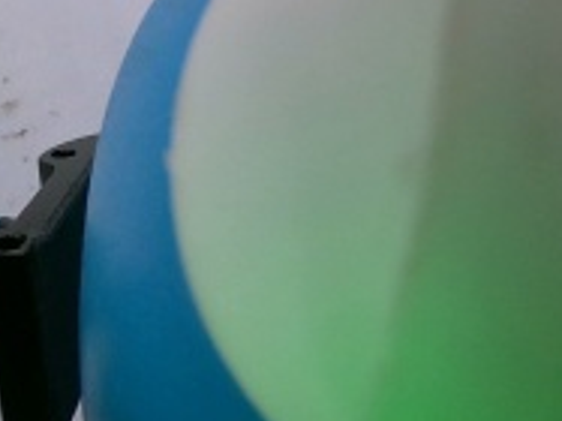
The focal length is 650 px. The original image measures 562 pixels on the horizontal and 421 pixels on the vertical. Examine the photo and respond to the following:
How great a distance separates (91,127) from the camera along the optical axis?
218 mm

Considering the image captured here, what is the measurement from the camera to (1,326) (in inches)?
3.39

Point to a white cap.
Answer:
(545, 178)

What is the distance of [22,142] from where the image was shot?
0.704ft

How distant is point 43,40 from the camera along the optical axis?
22.1 cm

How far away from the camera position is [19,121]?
0.707 feet

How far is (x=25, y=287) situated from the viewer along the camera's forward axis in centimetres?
8.5
